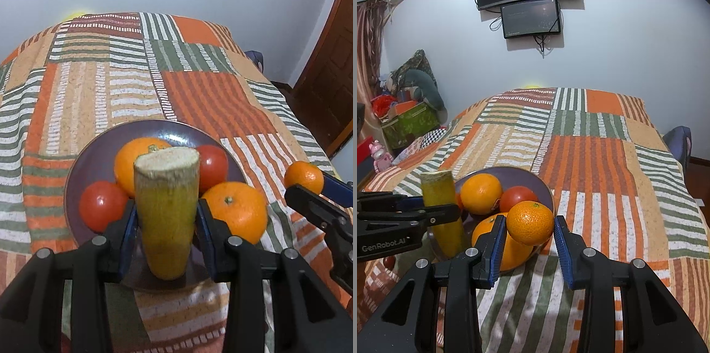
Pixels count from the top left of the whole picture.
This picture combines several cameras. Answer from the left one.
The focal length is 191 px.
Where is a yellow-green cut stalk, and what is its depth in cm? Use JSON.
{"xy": [165, 204], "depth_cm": 8.6}
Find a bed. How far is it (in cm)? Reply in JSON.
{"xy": [214, 92], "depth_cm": 33.2}
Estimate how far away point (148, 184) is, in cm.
8.4
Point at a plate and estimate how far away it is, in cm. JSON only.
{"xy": [93, 154], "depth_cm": 19.6}
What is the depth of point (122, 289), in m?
0.13
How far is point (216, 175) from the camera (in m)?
0.18
